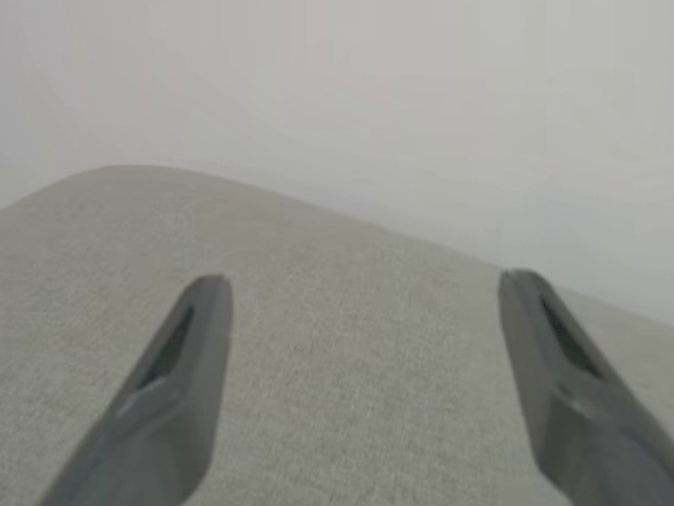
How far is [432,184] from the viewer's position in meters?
0.62

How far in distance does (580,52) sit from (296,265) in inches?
12.35

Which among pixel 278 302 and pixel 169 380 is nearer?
pixel 169 380

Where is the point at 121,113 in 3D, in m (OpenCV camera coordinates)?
(-0.217, -0.141, 0.676)

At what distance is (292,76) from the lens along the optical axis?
2.001ft

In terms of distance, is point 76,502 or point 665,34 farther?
point 665,34

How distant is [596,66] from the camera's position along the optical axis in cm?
53.5

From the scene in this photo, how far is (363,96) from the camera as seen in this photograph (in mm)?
601

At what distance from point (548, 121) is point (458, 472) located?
0.37 m

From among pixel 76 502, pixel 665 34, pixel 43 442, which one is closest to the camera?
pixel 76 502

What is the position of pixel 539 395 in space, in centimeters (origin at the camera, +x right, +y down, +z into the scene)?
(2.5, 1.7, 8.3)

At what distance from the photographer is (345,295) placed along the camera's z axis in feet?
1.24

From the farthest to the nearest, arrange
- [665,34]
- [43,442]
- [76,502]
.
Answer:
[665,34]
[43,442]
[76,502]

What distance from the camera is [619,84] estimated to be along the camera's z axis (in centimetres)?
53.8

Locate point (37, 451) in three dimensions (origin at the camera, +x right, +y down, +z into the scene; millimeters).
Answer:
(-114, 75, 268)

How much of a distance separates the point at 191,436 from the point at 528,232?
0.57m

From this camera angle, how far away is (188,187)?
45.8 cm

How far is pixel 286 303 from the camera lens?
0.36 metres

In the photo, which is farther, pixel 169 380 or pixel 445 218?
pixel 445 218

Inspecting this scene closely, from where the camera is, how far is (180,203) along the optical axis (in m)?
0.44

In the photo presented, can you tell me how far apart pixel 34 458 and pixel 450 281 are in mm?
237

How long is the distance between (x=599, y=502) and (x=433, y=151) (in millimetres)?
555

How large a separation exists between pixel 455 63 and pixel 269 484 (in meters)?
0.41
